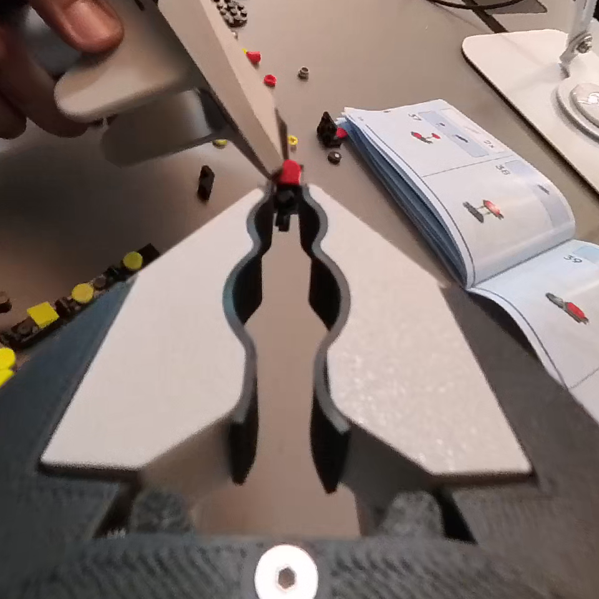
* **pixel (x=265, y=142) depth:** 14 cm.
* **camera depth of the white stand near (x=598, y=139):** 39 cm.
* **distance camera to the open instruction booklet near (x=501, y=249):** 28 cm.
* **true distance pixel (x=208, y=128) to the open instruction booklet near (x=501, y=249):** 19 cm.
